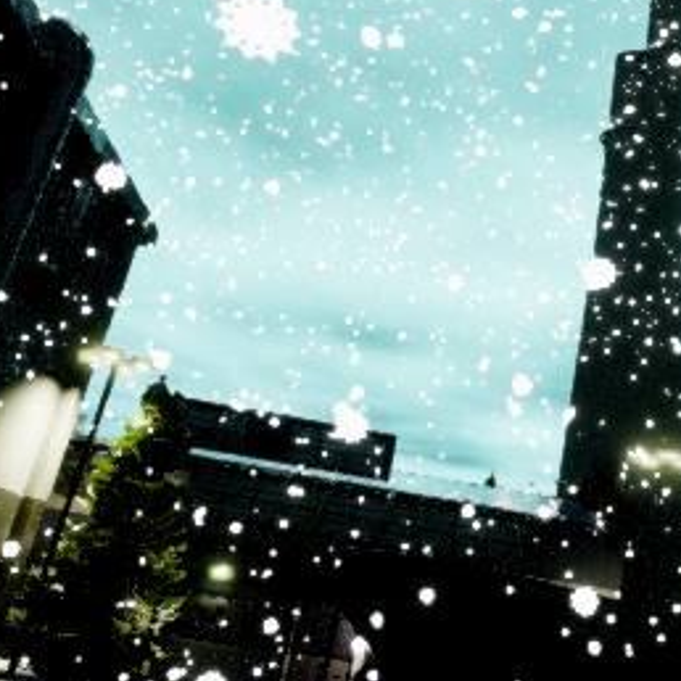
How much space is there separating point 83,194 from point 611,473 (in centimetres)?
3432

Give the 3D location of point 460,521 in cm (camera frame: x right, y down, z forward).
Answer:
(498, 683, 3405)

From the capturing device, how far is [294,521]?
113 ft

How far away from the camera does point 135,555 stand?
95.4ft

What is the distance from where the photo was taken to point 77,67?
911 inches

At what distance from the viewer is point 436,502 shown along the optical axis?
3412cm

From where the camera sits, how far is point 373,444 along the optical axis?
125 feet

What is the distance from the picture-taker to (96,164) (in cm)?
2872

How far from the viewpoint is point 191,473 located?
115 feet

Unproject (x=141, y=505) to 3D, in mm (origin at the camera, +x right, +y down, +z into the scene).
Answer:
(-6301, 5196, 30760)

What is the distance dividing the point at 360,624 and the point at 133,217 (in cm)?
1949

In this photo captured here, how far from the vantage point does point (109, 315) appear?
33719mm

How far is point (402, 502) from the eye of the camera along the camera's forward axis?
34205 millimetres

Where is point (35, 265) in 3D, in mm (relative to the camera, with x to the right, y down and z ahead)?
(-9258, -2622, 28219)
